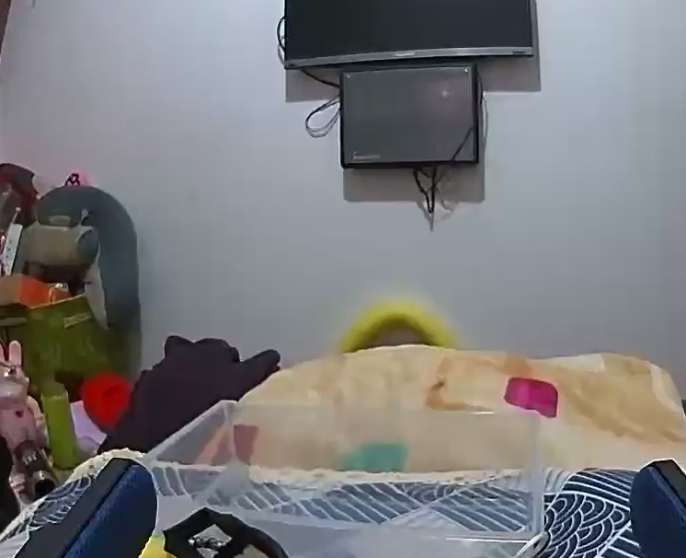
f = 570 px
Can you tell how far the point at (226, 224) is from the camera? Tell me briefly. It's roughly 1.82 m from the lens.
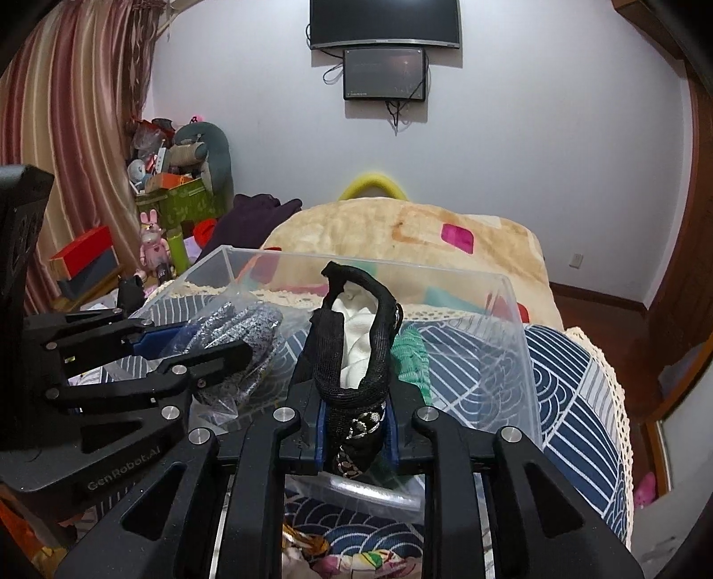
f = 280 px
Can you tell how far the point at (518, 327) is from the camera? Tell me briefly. It's roughly 0.14 m from the lens.
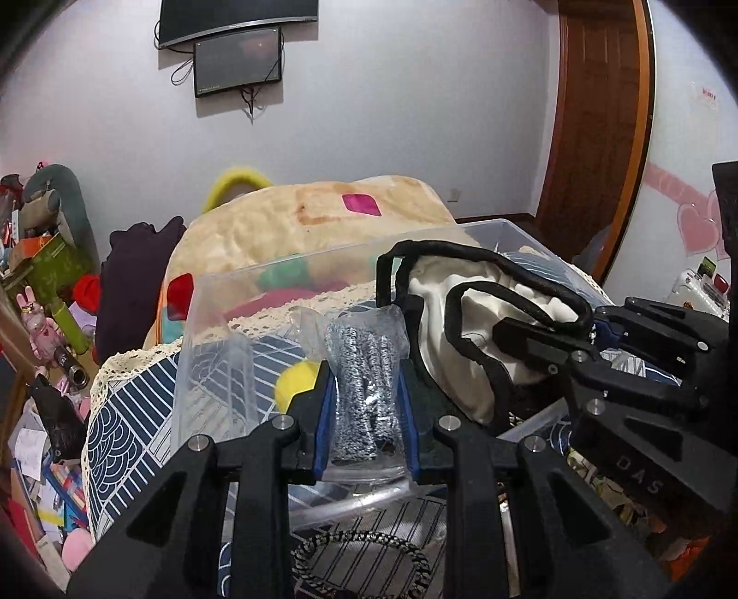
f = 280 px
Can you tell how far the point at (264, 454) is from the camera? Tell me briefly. It's roughly 0.06 m from the lens.
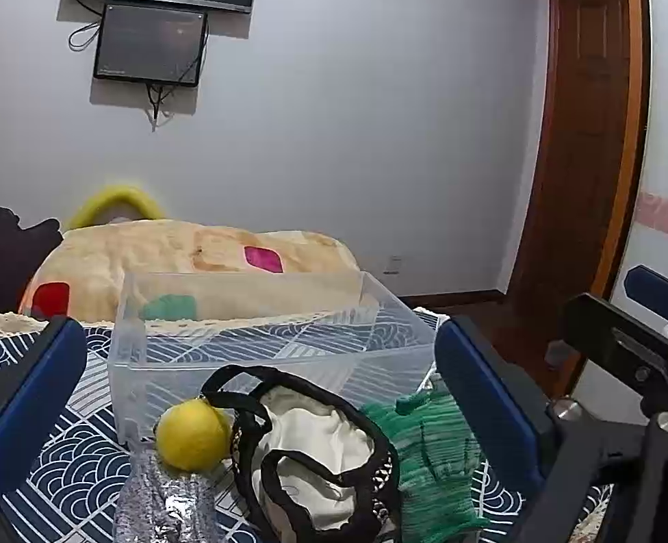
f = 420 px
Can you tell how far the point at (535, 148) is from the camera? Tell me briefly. It's roughly 2.19 m from the lens.
